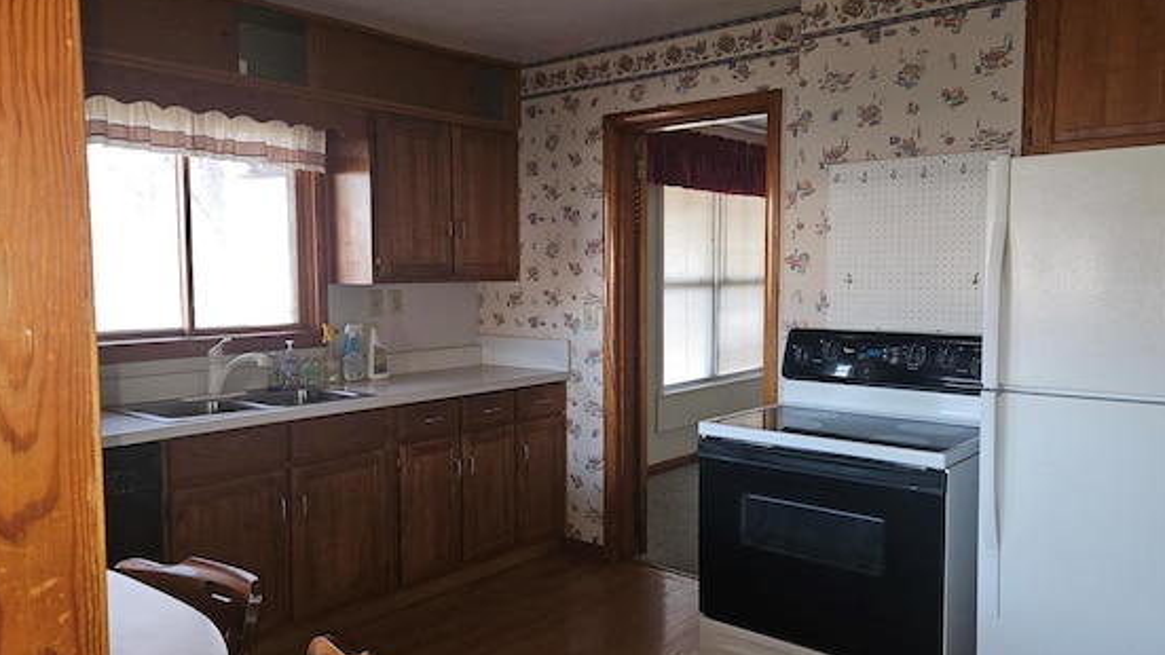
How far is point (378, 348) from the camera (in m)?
3.91
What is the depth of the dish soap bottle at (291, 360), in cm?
365.8
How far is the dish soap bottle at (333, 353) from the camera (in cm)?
383.0
